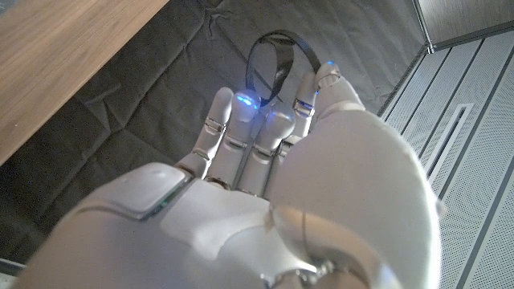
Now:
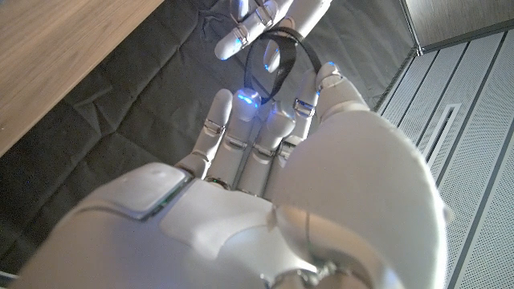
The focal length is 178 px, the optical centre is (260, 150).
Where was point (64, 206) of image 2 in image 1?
[74, 200]
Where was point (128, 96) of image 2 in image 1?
[135, 94]
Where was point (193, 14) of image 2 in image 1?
[199, 11]
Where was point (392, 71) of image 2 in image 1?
[401, 69]
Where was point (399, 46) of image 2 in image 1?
[409, 44]
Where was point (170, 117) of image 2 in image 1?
[176, 115]
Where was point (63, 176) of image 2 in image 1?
[73, 171]
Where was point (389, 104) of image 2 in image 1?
[397, 104]
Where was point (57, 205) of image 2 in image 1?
[68, 200]
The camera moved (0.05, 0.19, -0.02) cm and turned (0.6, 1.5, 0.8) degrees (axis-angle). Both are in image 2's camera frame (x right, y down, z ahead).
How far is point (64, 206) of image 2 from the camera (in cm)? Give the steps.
Same point in image 1: (74, 200)
Lens distortion: small
Corrected for the turn = (74, 200) rotated by (-0.6, -1.5, -0.8) degrees = (64, 206)
Disparity in x = 64 - 64 = 0 px, too small to triangulate
Depth ~ 44.1 cm
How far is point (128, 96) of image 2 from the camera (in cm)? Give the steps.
Same point in image 1: (135, 94)
Lens distortion: small
Corrected for the turn = (135, 94) rotated by (-0.6, -1.5, -0.8) degrees = (128, 97)
Disparity in y = 97 - 96 = 1 px, too small to triangulate
Depth ~ 47.7 cm
